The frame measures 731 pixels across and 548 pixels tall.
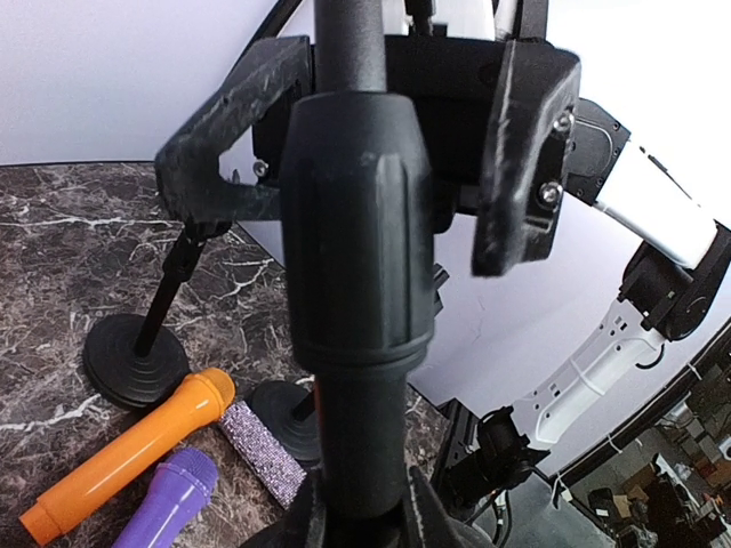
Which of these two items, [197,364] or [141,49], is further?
[141,49]

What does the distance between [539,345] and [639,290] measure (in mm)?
304

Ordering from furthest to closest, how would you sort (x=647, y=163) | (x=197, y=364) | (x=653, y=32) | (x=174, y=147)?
(x=653, y=32), (x=197, y=364), (x=647, y=163), (x=174, y=147)

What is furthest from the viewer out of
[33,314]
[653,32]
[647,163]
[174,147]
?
[653,32]

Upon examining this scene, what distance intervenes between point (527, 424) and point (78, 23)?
2.505 ft

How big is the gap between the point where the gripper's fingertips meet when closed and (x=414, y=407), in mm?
528

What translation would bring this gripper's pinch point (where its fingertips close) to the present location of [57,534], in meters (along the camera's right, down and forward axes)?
(-0.203, 0.120, 0.076)

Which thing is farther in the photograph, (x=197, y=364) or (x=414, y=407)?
(x=414, y=407)

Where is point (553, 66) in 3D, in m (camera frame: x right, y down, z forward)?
(0.053, -0.056, 0.085)

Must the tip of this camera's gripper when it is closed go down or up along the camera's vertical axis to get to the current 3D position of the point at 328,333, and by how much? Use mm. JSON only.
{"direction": "up", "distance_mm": 46}

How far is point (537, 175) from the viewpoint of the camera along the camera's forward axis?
0.106 meters

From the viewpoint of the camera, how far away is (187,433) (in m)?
0.299

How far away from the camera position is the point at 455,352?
67.2cm

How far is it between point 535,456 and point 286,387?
304 mm

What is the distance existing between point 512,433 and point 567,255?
0.311m

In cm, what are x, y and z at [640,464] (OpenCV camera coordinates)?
(282.8, 187.5, 287.3)

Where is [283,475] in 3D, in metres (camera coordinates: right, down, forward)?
(-0.065, 0.181, 0.320)

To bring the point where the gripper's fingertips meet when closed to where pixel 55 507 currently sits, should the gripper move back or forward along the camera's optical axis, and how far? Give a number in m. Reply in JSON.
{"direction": "forward", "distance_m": 0.083}

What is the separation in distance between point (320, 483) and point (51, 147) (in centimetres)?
64.5

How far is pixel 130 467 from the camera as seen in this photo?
9.40 inches

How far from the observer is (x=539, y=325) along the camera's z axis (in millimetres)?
610

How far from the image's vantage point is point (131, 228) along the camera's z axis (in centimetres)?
48.4

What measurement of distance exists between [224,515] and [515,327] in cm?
52.9

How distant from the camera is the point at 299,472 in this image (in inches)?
12.90

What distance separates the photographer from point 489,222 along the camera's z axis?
6.6 cm

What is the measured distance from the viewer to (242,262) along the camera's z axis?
23.85 inches

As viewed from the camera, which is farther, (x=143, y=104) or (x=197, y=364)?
(x=143, y=104)
